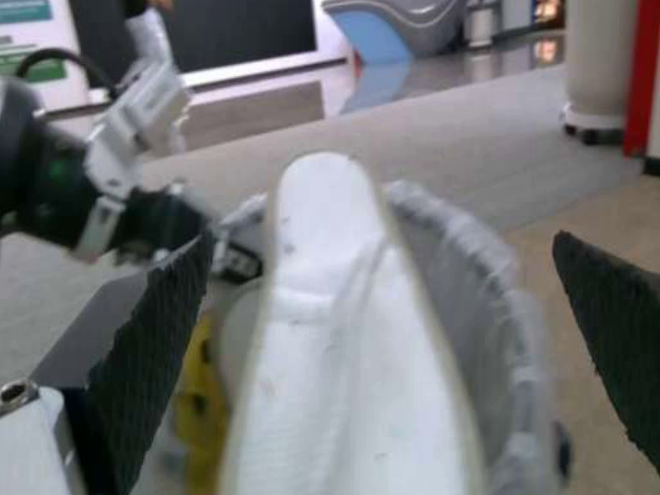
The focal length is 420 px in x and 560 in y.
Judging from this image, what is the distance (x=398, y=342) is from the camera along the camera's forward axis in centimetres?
18.4

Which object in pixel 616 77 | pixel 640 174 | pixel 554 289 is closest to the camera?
pixel 554 289

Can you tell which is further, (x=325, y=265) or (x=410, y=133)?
(x=410, y=133)

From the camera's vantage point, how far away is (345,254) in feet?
0.72

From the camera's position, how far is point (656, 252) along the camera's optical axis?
3.221 ft

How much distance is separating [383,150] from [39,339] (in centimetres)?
160.1

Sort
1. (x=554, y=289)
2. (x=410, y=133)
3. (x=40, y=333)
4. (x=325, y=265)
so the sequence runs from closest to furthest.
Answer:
(x=325, y=265), (x=554, y=289), (x=40, y=333), (x=410, y=133)

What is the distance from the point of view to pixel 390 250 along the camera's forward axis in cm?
22.1

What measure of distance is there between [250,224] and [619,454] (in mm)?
570

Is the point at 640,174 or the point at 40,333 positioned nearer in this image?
the point at 40,333

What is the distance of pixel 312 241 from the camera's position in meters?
0.23

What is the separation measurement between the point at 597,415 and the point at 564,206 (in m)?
0.83

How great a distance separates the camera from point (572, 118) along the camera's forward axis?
1.90m

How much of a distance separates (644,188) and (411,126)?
5.007 ft

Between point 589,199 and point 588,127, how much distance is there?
0.69 meters

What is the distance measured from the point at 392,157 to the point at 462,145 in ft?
1.28

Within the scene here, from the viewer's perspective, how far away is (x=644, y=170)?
142.3 cm

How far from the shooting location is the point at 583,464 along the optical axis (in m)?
0.55

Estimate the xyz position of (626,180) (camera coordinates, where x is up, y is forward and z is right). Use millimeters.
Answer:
(177, 1408, 1041)

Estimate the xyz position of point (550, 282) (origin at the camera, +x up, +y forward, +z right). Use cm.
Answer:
(-5.9, 92.6, 50.1)

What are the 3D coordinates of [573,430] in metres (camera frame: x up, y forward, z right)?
(-0.201, 0.592, 0.356)

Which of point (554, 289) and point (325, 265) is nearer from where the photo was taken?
point (325, 265)

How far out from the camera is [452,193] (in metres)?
1.55
